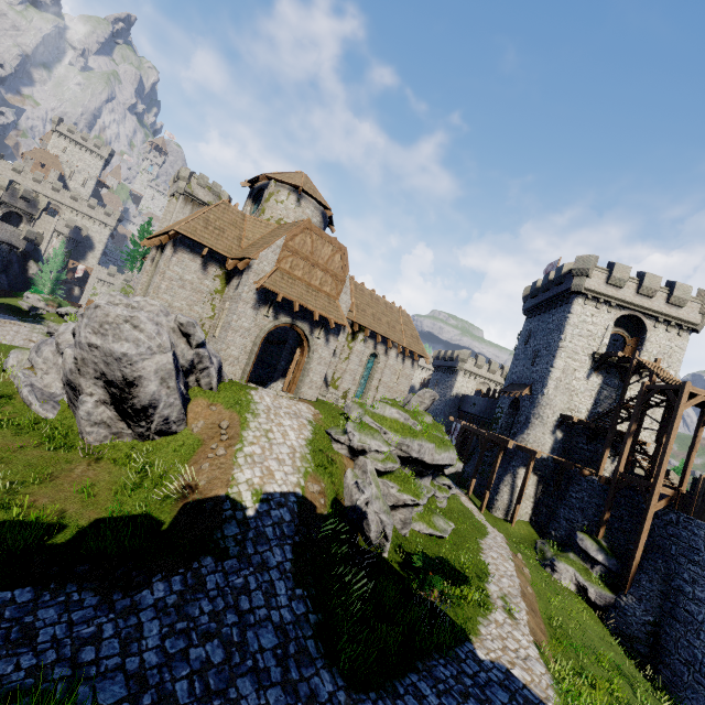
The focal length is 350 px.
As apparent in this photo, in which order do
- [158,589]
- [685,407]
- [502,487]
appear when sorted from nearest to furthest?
1. [158,589]
2. [685,407]
3. [502,487]

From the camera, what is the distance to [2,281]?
51.9 metres

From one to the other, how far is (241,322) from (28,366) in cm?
1107

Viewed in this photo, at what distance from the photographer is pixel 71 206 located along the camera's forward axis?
240ft

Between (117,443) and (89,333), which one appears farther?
(117,443)

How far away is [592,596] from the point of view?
1973 centimetres

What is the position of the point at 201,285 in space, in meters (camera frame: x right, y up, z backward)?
(-8.01, 3.52, -18.64)

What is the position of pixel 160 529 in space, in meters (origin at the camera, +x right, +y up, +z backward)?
(-5.20, -4.78, -9.54)

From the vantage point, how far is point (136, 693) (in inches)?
219

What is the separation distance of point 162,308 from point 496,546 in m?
20.7

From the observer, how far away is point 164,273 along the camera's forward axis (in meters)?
17.8

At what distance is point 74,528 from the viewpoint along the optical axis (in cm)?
914

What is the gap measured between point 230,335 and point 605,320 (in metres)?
30.4

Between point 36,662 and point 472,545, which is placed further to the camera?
point 472,545

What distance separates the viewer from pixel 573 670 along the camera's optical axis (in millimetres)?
12336

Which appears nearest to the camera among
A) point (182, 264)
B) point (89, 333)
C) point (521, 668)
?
point (521, 668)

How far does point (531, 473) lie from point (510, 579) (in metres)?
14.6

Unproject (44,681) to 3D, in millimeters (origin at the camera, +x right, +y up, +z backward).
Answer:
(-4637, -4952, -5309)

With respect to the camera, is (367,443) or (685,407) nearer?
(367,443)

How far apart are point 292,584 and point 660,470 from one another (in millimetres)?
21224

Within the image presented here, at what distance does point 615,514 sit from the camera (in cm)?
2211

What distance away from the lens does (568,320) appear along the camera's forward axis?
30.3 m

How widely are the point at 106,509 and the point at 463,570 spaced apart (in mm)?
13636
